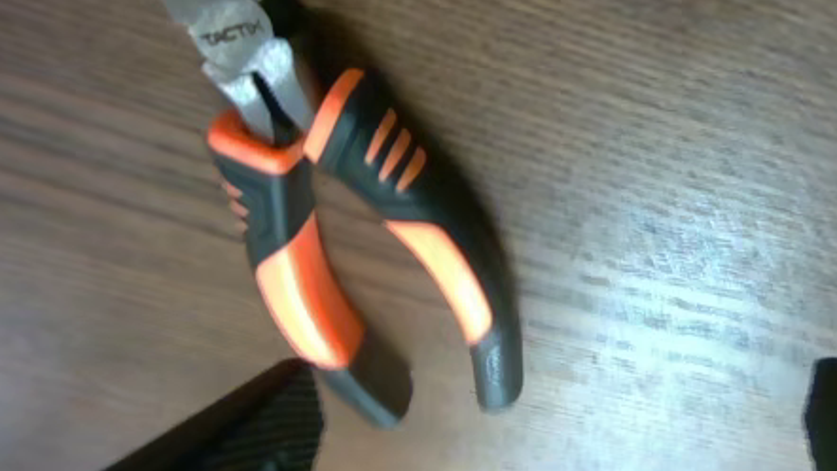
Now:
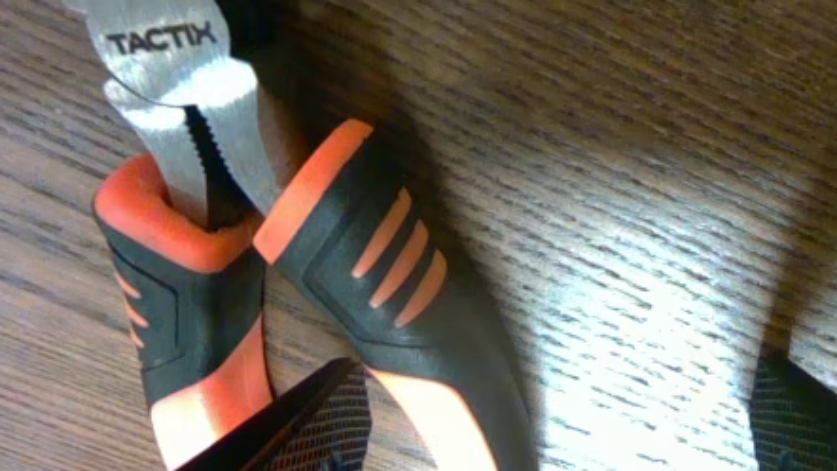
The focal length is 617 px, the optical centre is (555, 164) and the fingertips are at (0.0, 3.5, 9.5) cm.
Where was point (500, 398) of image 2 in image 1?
[476, 237]
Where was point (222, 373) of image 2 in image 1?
[296, 244]
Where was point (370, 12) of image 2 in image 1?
out of view
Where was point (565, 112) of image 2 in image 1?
[483, 45]
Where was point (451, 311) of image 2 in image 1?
[432, 179]
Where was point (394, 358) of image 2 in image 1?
[401, 212]
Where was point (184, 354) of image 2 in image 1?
[272, 230]
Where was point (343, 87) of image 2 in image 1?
[343, 49]
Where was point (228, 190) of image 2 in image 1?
[284, 121]
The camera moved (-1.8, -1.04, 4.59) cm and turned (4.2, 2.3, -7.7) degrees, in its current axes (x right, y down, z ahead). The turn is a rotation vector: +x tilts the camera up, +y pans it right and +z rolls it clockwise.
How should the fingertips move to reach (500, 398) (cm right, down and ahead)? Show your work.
Same point in image 1: (476, 237)
Lens distortion: small
Without the rotation = (476, 237) rotated by (-4.2, -2.3, 7.7) degrees = (437, 271)
Parallax in y = 271 - 398 = -127 px
Pixels from centre = 271 - 164 = 107 px
Depth = (focal length × move down - pixels from centre × move ahead) / parallax = (617 × (-1.04) - 107 × 4.59) / (-127) = (-641.68 - 491.13) / (-127) = -1132.81 / (-127) = 8.9 cm
Right of the camera = (x - centre x) × depth / focal length = (500 - 555) × 8.9 / 617 = -0.8 cm
Down from the camera = (y - centre y) × depth / focal length = (398 - 164) × 8.9 / 617 = 3.4 cm
From the fingertips = (right, down, depth) - fingertips = (-0.8, 3.4, 8.9) - (0.0, 3.5, 9.5) = (-0.8, -0.1, -0.6) cm
Between the fingers? yes
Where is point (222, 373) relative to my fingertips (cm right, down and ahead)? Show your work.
Same point in image 1: (296, 244)
Lens distortion: small
Without the rotation = (296, 244) rotated by (-4.2, -2.3, 7.7) degrees = (252, 254)
Parallax in y = 254 - 373 = -119 px
Pixels from centre = 254 - 164 = 90 px
Depth = (focal length × move down - pixels from centre × move ahead) / parallax = (617 × (-1.04) - 90 × 4.59) / (-119) = (-641.68 - 413.1) / (-119) = -1054.78 / (-119) = 8.9 cm
Right of the camera = (x - centre x) × depth / focal length = (222 - 555) × 8.9 / 617 = -4.8 cm
Down from the camera = (y - centre y) × depth / focal length = (373 - 164) × 8.9 / 617 = 3.0 cm
From the fingertips = (right, down, depth) - fingertips = (-4.8, 3.0, 8.9) - (0.0, 3.5, 9.5) = (-4.8, -0.5, -0.6) cm
Between the fingers? maybe
